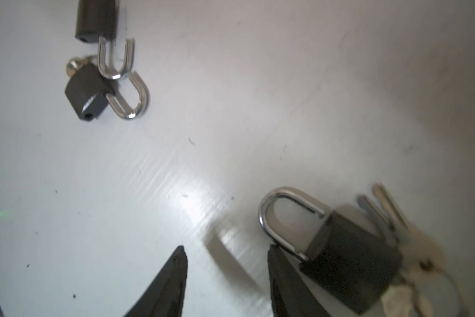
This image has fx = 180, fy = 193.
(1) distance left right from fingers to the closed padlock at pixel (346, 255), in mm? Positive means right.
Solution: 54
